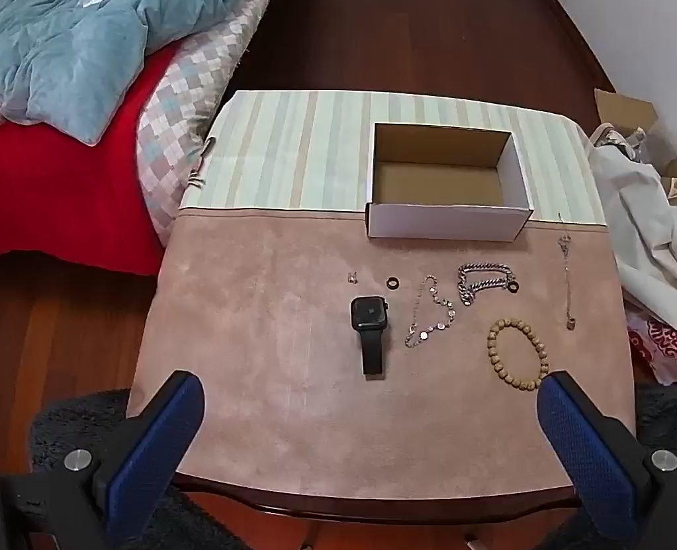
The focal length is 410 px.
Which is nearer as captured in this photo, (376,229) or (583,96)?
(376,229)

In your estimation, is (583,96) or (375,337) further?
(583,96)

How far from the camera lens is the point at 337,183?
0.51m

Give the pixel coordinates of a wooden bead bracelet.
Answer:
(519, 353)

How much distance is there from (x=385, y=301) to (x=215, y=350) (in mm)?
191

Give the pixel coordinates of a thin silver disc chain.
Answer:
(431, 312)

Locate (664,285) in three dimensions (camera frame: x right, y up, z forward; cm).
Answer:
(69.7, -3.3, 66.9)

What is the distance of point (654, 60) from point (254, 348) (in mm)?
1355

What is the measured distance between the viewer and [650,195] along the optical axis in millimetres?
701

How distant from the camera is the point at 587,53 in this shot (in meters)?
1.24

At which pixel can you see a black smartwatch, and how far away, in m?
(368, 327), 0.381 m

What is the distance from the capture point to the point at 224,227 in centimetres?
49.1

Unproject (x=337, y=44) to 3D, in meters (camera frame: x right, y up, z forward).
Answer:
(-0.015, 0.855, 1.338)

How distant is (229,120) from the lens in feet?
1.88

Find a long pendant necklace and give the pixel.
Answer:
(567, 279)

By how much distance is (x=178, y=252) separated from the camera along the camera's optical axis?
0.48 m

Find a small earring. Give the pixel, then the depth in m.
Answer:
[353,277], 0.454 m

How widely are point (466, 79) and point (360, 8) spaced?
0.62 metres

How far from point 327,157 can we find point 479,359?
1.058 ft

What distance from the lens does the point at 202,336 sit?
432 millimetres

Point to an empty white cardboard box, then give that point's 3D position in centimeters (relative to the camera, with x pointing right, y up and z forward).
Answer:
(447,218), at (11.8, 6.2, 42.9)

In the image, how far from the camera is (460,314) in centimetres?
42.9

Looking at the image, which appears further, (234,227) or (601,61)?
(601,61)
